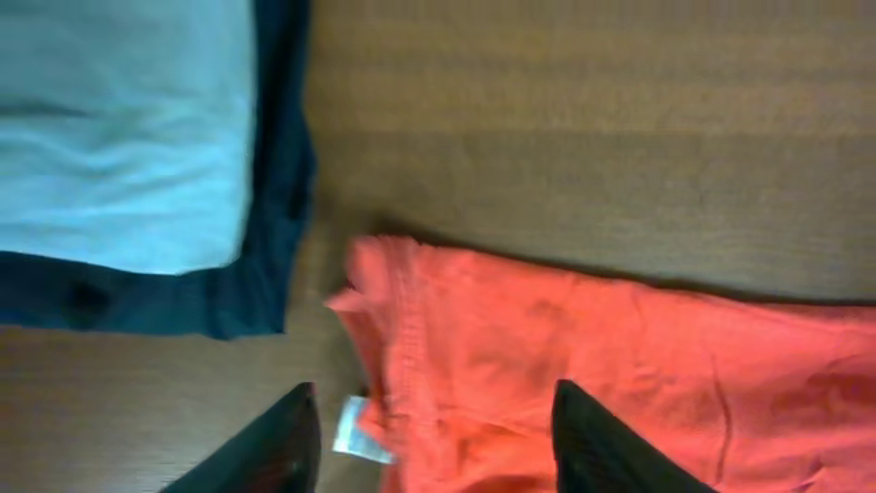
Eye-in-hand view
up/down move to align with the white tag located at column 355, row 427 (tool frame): down 6 inches
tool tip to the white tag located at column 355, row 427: 8 inches
